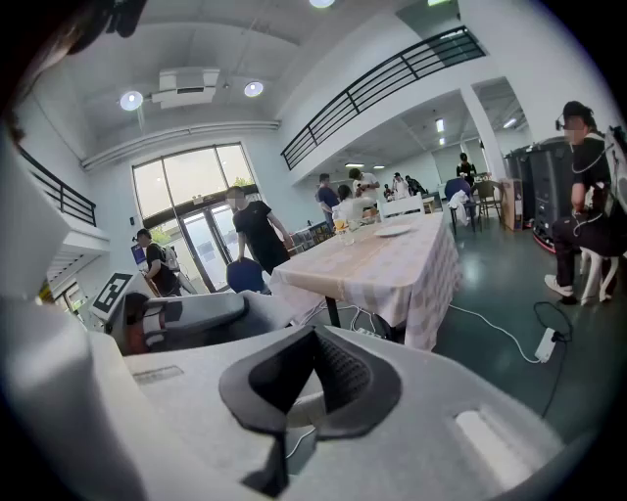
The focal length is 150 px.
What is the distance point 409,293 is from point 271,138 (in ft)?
19.23

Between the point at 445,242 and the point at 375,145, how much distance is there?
4.40 metres

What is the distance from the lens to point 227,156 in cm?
372.7

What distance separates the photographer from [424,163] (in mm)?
3977

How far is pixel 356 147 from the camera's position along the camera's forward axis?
11.642ft

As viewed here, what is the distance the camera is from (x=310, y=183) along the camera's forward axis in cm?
505.2

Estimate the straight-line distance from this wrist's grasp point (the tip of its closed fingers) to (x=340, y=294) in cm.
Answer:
31.0

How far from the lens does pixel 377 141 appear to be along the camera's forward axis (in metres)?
3.28

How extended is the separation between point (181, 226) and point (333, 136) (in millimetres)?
4513

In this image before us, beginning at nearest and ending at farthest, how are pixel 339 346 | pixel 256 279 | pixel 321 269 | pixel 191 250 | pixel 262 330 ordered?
pixel 339 346 → pixel 262 330 → pixel 321 269 → pixel 256 279 → pixel 191 250

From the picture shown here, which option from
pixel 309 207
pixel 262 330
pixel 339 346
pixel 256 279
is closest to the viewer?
pixel 339 346

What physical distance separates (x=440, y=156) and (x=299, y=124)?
4.63 metres

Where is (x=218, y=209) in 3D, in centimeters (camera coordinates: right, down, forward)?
(-267.3, -112.3, 362.6)

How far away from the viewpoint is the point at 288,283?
653 millimetres

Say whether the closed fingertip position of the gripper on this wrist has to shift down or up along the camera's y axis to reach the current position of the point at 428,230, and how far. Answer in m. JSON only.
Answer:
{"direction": "up", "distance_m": 0.126}

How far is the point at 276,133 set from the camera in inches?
172.62

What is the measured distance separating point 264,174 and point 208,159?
1.76 m

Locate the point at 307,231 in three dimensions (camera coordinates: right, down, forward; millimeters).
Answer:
(-194, -466, 3649)

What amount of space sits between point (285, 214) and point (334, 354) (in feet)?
14.97

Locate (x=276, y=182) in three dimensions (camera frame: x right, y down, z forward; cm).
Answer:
(-119.3, -211.9, 430.9)

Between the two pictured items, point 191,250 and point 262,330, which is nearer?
point 262,330

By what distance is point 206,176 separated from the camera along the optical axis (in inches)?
132.82

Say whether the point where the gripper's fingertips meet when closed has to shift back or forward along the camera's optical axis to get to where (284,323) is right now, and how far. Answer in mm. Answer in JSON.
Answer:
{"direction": "forward", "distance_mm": 21}

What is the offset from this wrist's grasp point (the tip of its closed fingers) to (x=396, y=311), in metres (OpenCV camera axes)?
(0.172, 0.072, 0.159)

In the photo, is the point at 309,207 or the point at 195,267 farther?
the point at 309,207

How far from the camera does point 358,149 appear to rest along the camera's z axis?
12.071ft

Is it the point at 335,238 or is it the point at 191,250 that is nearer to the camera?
the point at 335,238
